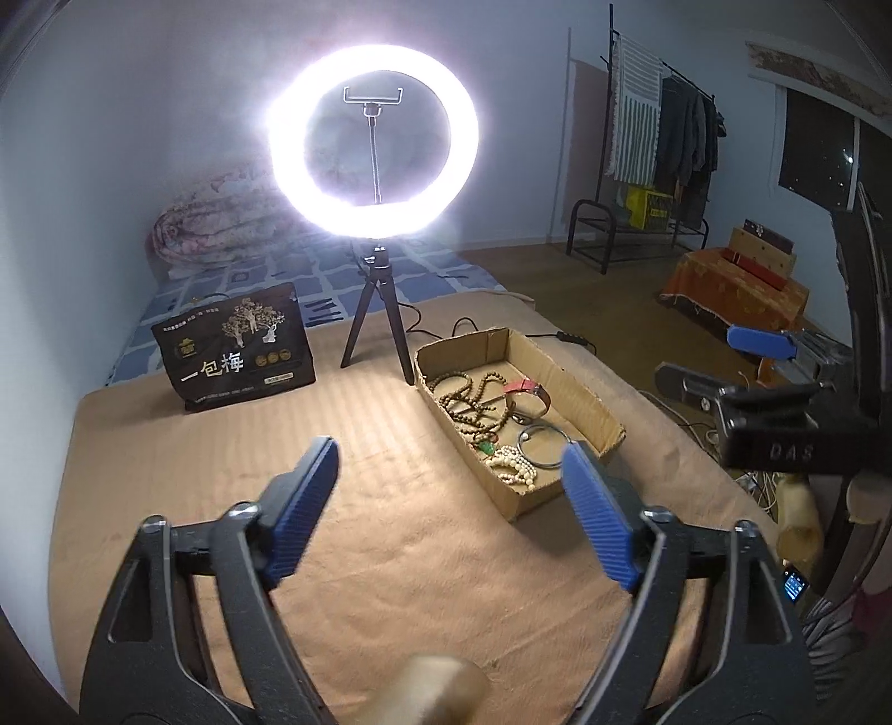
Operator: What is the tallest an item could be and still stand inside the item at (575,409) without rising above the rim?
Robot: approx. 5.8 centimetres
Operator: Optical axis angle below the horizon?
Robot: approx. 37°
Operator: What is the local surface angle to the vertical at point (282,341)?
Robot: approx. 18°
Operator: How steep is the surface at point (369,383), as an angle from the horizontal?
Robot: approx. 0°
